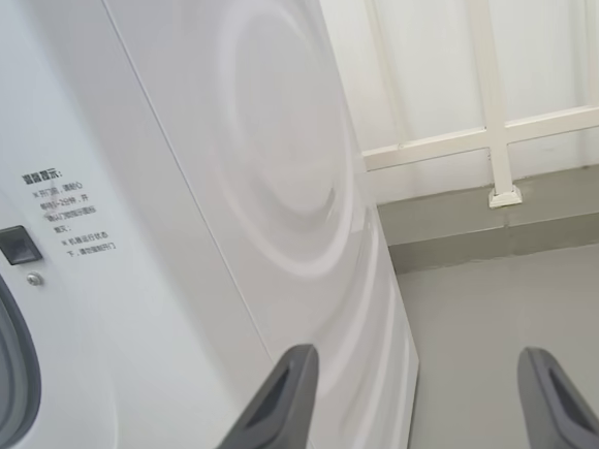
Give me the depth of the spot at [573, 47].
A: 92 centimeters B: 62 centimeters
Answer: A
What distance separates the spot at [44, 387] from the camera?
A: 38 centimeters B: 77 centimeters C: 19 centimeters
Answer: A
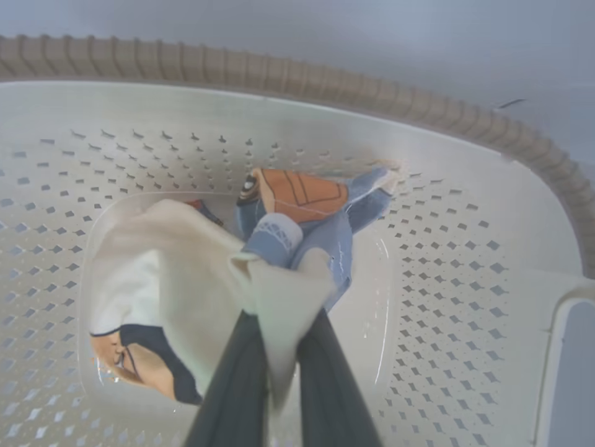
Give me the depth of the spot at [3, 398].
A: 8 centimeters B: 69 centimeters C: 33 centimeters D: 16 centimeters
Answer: D
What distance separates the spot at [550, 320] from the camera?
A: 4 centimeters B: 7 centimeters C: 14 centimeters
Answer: C
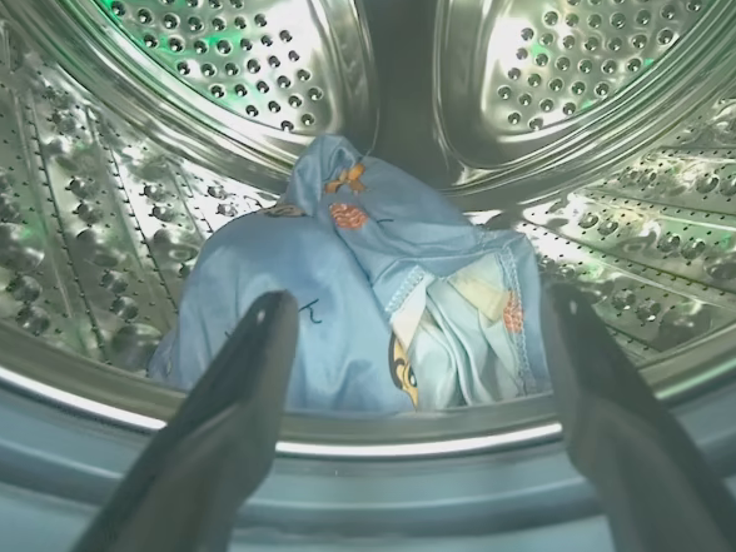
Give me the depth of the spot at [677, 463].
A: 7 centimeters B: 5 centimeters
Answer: A
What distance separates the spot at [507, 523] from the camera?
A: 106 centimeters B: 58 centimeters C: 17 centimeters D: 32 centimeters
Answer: C
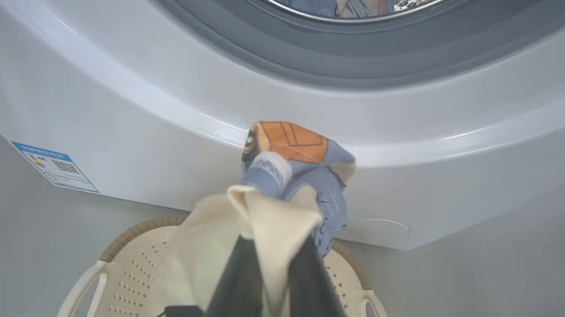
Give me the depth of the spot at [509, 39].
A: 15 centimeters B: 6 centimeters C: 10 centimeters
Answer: A
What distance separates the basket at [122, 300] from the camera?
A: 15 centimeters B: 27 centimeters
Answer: B
